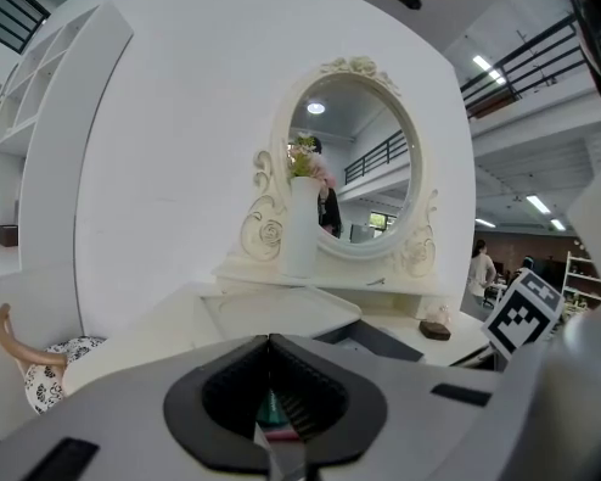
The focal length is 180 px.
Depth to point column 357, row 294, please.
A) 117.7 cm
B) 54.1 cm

B) 54.1 cm

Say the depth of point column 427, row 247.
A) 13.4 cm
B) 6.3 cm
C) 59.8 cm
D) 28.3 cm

C) 59.8 cm

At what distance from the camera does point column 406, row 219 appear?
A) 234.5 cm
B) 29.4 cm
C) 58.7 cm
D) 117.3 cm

C) 58.7 cm

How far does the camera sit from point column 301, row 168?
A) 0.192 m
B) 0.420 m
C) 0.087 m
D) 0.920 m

B) 0.420 m

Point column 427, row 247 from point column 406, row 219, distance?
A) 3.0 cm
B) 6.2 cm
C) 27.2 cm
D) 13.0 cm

D) 13.0 cm

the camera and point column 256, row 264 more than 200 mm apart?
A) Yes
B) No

A) Yes

